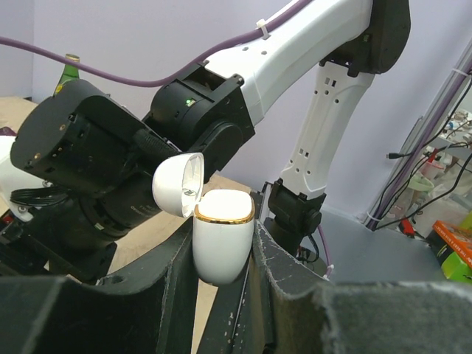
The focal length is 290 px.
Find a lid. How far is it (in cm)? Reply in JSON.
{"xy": [178, 180], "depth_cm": 11.8}
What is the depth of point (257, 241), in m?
0.108
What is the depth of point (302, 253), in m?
0.559
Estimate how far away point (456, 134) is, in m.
0.682
